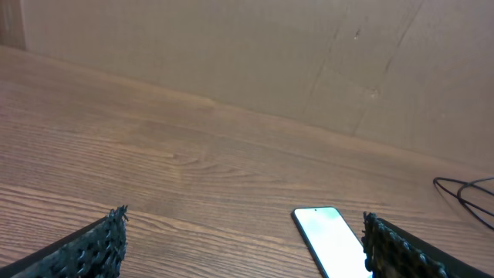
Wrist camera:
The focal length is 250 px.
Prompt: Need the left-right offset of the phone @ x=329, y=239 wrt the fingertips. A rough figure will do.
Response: Measured left/right from the fingertips, the phone @ x=329, y=239 sits 106 millimeters to the right.

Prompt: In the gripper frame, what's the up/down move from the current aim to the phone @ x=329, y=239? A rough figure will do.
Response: In the tool frame, the up-or-down offset from the tool line to the phone @ x=329, y=239 is 182 millimeters down.

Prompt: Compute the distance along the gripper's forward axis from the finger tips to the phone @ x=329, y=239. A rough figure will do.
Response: In the gripper's forward direction, the gap from the tips to the phone @ x=329, y=239 measures 160 millimeters.

